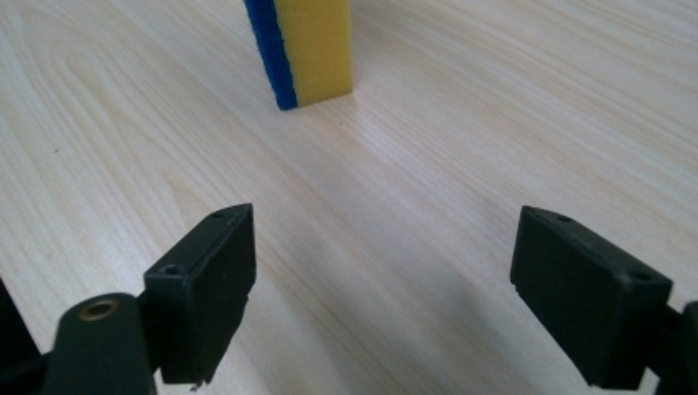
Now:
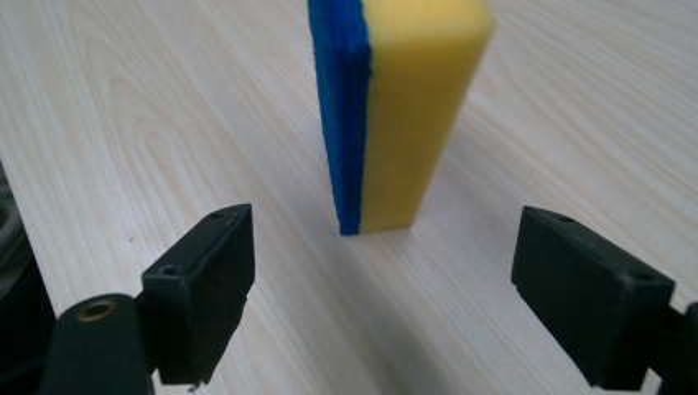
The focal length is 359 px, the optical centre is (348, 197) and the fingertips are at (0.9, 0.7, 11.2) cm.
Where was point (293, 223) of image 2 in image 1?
[229, 107]
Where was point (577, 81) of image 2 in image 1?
out of view
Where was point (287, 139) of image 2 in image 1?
[216, 37]
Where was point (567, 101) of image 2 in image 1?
out of view
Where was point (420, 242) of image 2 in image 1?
[363, 104]
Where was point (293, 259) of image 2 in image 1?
[233, 139]
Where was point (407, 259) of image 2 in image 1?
[352, 121]
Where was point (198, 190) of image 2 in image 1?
[126, 95]
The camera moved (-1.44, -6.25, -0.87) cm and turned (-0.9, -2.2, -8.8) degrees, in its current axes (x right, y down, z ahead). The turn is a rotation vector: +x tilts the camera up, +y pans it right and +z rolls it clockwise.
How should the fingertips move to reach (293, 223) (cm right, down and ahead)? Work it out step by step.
Match in image 1: (229, 107)
Lens distortion: small
With the camera's turn undone = (229, 107) rotated by (0.9, 2.2, 8.8) degrees = (259, 86)
Parallax in y = 86 - 223 = -137 px
Pixels from centre = 86 - 197 = -111 px
Depth = (focal length × move down - pixels from centre × move ahead) / parallax = (359 × (-6.25) - (-111) × (-0.87)) / (-137) = (-2243.75 - 96.57) / (-137) = -2340.32 / (-137) = 17.1 cm
Right of the camera = (x - centre x) × depth / focal length = (293 - 348) × 17.1 / 359 = -2.6 cm
Down from the camera = (y - centre y) × depth / focal length = (223 - 197) × 17.1 / 359 = 1.2 cm
From the fingertips = (right, down, depth) - fingertips = (-2.6, 1.2, 17.1) - (0.9, 0.7, 11.2) = (-3.5, 0.5, 5.9) cm
Between the fingers? no
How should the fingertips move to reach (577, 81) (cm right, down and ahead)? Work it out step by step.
Match in image 1: out of view, so can't triangulate
Depth by eye ≈ 20.5 cm
Right of the camera = (x - centre x) × depth / focal length = (577 - 348) × 20.5 / 359 = 13.1 cm
Down from the camera = (y - centre y) × depth / focal length = (81 - 197) × 20.5 / 359 = -6.6 cm
From the fingertips = (right, down, depth) - fingertips = (13.1, -6.6, 20.5) - (0.9, 0.7, 11.2) = (12.2, -7.3, 9.3) cm
Between the fingers? no
